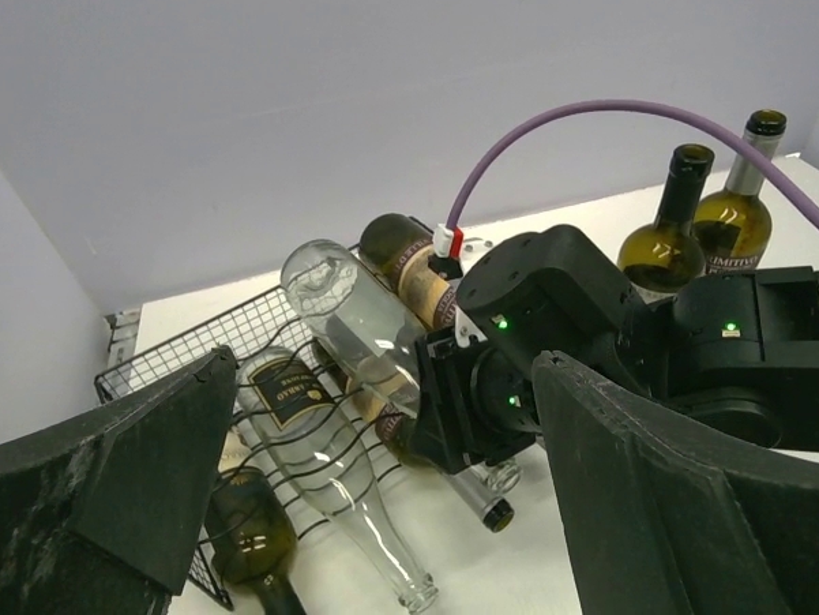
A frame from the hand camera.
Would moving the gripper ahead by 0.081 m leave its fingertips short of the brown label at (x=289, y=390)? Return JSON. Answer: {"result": true}
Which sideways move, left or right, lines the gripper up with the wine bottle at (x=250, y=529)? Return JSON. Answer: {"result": "left"}
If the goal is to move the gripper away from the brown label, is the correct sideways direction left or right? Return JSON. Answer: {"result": "right"}
